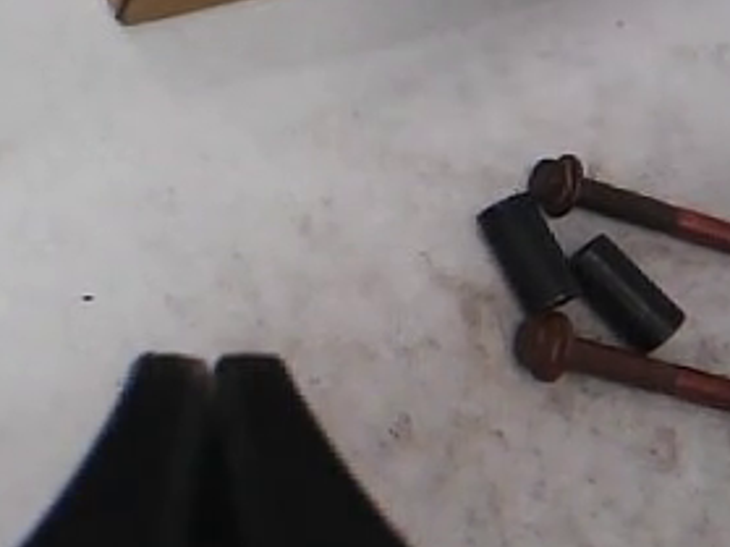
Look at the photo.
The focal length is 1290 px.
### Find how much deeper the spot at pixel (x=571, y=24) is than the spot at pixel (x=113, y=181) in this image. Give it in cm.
The front-to-back separation from the spot at pixel (x=113, y=181) back to the spot at pixel (x=571, y=24) is 8.5 centimeters.

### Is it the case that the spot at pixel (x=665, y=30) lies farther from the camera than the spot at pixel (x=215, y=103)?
yes

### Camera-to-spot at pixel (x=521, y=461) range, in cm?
The spot at pixel (x=521, y=461) has a depth from the camera of 38.6 centimeters.

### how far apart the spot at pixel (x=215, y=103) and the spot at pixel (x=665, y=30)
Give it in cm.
Between the spot at pixel (x=215, y=103) and the spot at pixel (x=665, y=30), the distance is 17.2 centimeters.

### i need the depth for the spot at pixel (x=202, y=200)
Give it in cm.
In this image, the depth of the spot at pixel (x=202, y=200) is roughly 37.7 centimeters.

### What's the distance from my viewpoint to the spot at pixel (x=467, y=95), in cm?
Seen from the camera, the spot at pixel (x=467, y=95) lies at a depth of 42.6 centimeters.

